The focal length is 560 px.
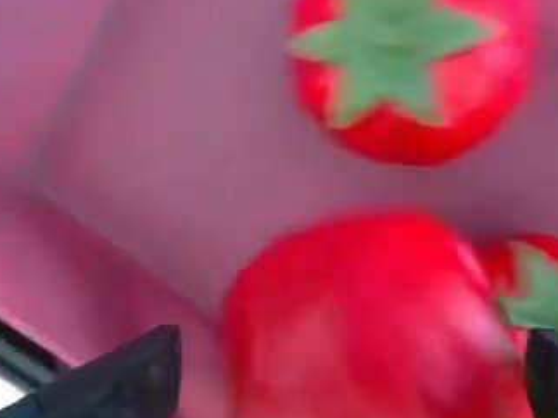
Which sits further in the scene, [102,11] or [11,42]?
[102,11]

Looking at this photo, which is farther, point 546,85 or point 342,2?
point 546,85

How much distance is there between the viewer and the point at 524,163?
0.208m

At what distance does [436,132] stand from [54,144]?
15.1cm

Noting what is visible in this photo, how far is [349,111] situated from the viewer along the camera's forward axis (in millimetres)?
164

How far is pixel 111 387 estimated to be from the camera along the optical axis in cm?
8.7

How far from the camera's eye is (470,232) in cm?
21.7

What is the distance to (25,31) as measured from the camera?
0.171 m

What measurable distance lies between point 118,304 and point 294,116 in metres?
0.100

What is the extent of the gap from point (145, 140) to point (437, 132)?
0.396 feet

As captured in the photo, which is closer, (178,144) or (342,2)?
(342,2)

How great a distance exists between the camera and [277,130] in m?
0.222

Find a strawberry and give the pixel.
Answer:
[363, 344]

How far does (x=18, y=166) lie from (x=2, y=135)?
27 millimetres

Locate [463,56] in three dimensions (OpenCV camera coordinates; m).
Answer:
(0.049, -0.040, 0.151)

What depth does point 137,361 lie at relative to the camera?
97mm

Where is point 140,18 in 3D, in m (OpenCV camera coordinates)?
(-0.051, -0.071, 0.215)

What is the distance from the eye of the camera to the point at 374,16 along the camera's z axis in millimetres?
157
